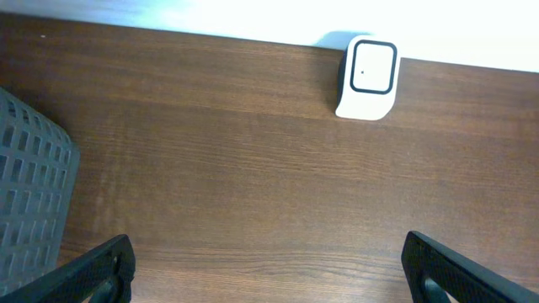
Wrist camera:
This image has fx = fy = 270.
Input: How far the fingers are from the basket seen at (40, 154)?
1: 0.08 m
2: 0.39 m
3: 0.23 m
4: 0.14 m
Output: 2
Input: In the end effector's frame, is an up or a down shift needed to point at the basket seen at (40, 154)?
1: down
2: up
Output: 1
